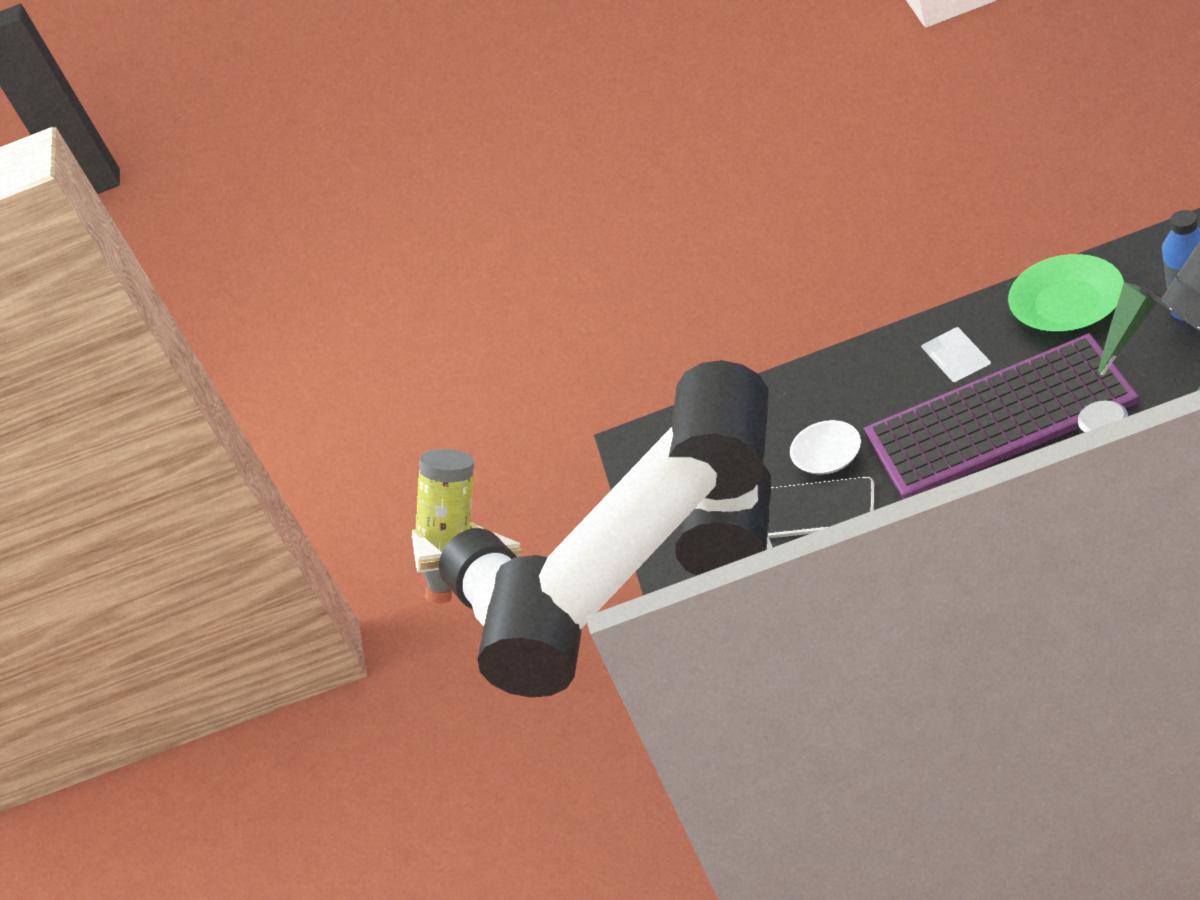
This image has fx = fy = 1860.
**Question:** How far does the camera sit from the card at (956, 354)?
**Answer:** Roughly 2.34 m

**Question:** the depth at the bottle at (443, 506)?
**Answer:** Roughly 2.05 m

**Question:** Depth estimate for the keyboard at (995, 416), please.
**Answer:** Roughly 2.23 m

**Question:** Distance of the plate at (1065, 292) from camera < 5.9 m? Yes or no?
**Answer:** Yes

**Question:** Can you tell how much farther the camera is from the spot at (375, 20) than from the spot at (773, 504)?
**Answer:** Roughly 2.51 m

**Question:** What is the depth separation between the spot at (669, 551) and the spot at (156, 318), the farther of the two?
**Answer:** Roughly 0.42 m

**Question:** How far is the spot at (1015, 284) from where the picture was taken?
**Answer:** Roughly 2.37 m

